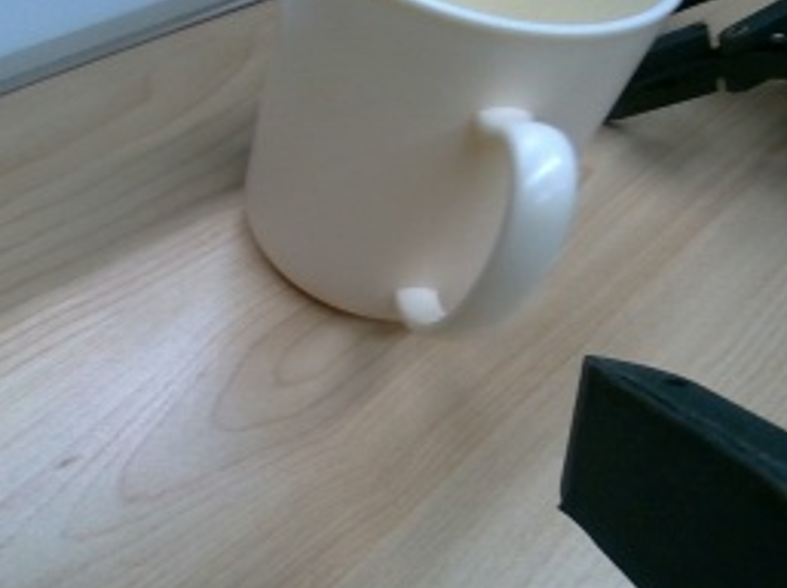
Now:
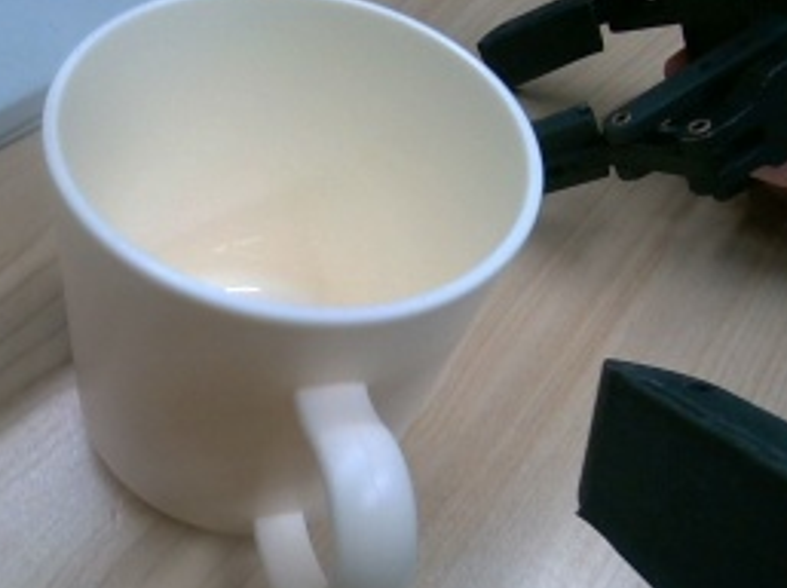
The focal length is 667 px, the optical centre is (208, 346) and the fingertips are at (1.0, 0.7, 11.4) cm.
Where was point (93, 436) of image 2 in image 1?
[256, 233]
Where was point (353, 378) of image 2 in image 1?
[523, 106]
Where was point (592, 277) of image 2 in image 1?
[690, 185]
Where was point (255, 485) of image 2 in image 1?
[408, 246]
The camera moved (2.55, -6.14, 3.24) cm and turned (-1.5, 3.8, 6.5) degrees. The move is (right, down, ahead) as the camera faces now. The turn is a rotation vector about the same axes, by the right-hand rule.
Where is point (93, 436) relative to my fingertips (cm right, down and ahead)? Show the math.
Match in image 1: (256, 233)
Lens distortion: small
Without the rotation = (256, 233) rotated by (1.5, -3.8, -6.5) degrees = (198, 213)
Shift in y = 213 - 436 = -223 px
Pixels from centre = 213 - 346 = -133 px
Depth = (focal length * move down - pixels from centre * move ahead) / shift = (667 * (-6.14) - (-133) * 3.24) / (-223) = (-4095.38 - (-430.92)) / (-223) = -3664.46 / (-223) = 16.4 cm
Right of the camera = (x - centre x) * depth / focal length = (93 - 208) * 16.4 / 667 = -2.8 cm
Down from the camera = (y - centre y) * depth / focal length = (436 - 346) * 16.4 / 667 = 2.2 cm
Offset = (right, down, depth) - fingertips = (-2.8, 2.2, 16.4) - (1.0, 0.7, 11.4) = (-3.8, 1.5, 5.0) cm
Between the fingers? no
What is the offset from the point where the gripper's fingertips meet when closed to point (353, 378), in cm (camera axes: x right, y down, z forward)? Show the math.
Match in image 1: (523, 106)
Lens distortion: small
Without the rotation = (523, 106) rotated by (1.5, -3.8, -6.5) degrees = (444, 62)
Shift in y = 62 - 378 = -316 px
Pixels from centre = 62 - 346 = -284 px
Depth = (focal length * move down - pixels from centre * move ahead) / shift = (667 * (-6.14) - (-284) * 3.24) / (-316) = (-4095.38 - (-920.16)) / (-316) = -3175.22 / (-316) = 10.0 cm
Right of the camera = (x - centre x) * depth / focal length = (353 - 208) * 10.0 / 667 = 2.2 cm
Down from the camera = (y - centre y) * depth / focal length = (378 - 346) * 10.0 / 667 = 0.5 cm
Offset = (right, down, depth) - fingertips = (2.2, 0.5, 10.0) - (1.0, 0.7, 11.4) = (1.2, -0.2, -1.4) cm
Between the fingers? yes
